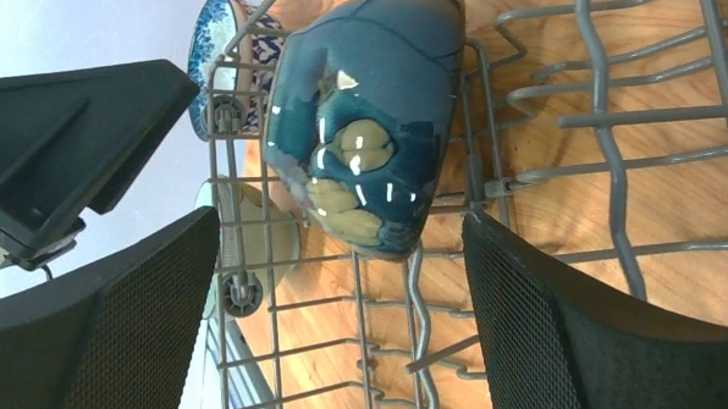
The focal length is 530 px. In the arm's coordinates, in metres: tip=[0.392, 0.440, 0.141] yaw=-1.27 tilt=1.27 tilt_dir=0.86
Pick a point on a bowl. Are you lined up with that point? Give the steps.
Bowl: pixel (373, 116)
Going straight down, the gripper lands at: (593, 211)
Gap right in the image ≈ -0.018 m
Gap up in the image ≈ 0.033 m
Image right, in the arm's axes = (cos(yaw), sin(yaw)) = (cos(-1.27), sin(-1.27)) = (0.296, -0.955)
Image up, in the arm's axes = (-sin(yaw), cos(yaw)) = (0.955, 0.296)
Move = gap right · image right + gap up · image up = -0.018 · (0.296, -0.955) + 0.033 · (0.955, 0.296) = (0.026, 0.027) m
Goal = tip + move = (0.392, 0.440) + (0.026, 0.027) = (0.418, 0.467) m
Distance to move = √(0.026² + 0.027²) = 0.037 m
Lined up (within 0.02 m)? 0.037 ≥ 0.02, so no
